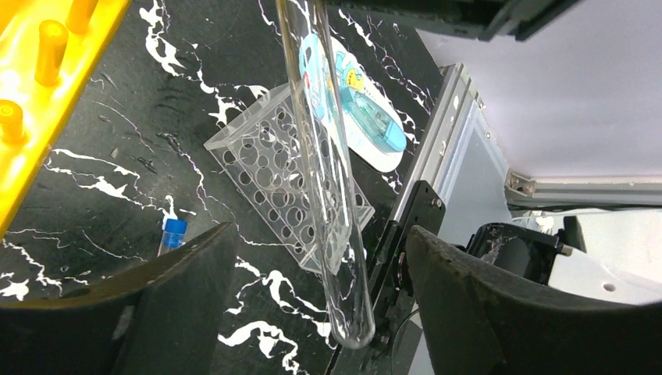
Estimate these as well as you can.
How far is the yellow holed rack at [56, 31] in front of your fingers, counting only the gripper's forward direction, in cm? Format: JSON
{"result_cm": 3.4}
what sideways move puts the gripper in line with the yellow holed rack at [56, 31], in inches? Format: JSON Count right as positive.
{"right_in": -3.6}
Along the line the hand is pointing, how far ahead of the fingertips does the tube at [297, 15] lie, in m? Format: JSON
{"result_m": 0.042}
